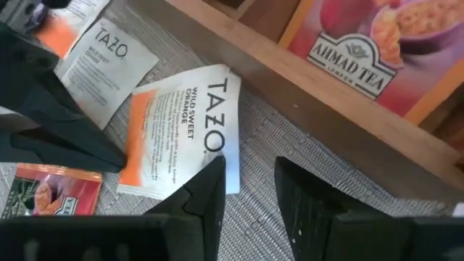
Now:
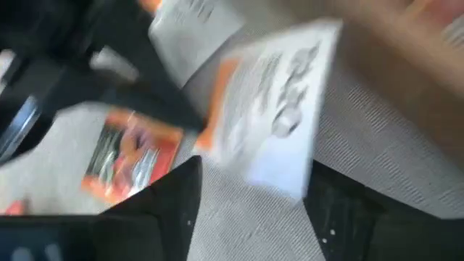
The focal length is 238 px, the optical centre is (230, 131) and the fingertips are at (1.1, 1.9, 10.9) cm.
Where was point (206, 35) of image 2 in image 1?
[125, 74]
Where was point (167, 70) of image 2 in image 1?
[88, 113]
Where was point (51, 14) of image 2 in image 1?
out of view
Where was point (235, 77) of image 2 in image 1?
[155, 106]
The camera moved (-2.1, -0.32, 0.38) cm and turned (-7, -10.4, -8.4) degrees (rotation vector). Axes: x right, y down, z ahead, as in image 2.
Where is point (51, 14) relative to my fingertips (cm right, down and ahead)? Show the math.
In image 1: out of view, so can't triangulate
Depth ≈ 10.9 cm
Right of the camera ≈ -8.4 cm
Down from the camera ≈ -5.4 cm
Offset = (right, down, depth) - fingertips = (-8.4, -5.4, 10.9) - (1.1, 1.9, 10.9) = (-9.5, -7.3, 0.0) cm
Between the fingers? no
